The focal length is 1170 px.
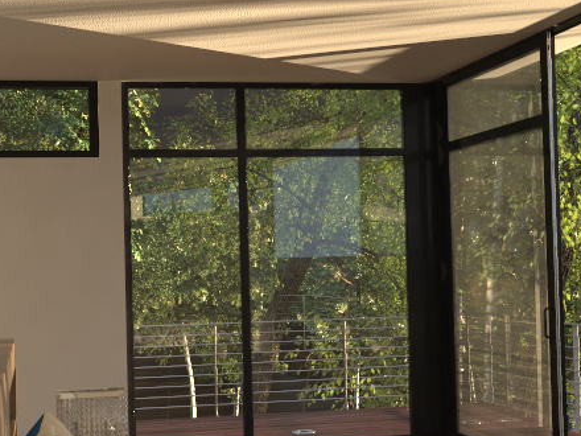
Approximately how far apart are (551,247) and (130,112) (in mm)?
2966

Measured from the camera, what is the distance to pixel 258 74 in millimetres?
6907

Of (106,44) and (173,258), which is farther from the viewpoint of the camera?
(173,258)

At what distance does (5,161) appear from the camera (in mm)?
7415

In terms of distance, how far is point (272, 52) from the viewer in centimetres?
531

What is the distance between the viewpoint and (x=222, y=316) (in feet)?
25.5

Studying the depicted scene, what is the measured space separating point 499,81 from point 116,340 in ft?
9.56

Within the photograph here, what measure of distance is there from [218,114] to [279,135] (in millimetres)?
436

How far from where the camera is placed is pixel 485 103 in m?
7.19

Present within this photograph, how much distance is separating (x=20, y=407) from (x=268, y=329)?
1691 millimetres

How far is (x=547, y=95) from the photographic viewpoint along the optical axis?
20.7ft

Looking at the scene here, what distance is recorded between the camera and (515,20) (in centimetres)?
571

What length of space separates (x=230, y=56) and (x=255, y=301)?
112 inches

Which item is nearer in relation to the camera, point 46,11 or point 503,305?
point 46,11

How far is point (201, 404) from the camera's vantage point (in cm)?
773

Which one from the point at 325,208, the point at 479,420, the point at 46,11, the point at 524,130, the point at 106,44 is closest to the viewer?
the point at 46,11

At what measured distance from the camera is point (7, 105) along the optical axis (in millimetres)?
7514

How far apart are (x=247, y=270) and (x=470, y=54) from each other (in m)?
2.10

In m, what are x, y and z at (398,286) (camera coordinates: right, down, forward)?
(0.74, 0.47, 8.05)

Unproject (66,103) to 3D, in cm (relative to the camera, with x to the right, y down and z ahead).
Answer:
(-146, -74, 759)

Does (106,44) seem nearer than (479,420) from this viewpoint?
Yes

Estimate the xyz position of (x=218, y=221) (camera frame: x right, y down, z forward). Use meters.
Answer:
(-0.48, 0.02, 7.80)

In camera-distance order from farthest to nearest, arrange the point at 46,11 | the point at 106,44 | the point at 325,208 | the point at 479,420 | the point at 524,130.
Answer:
1. the point at 325,208
2. the point at 479,420
3. the point at 524,130
4. the point at 106,44
5. the point at 46,11
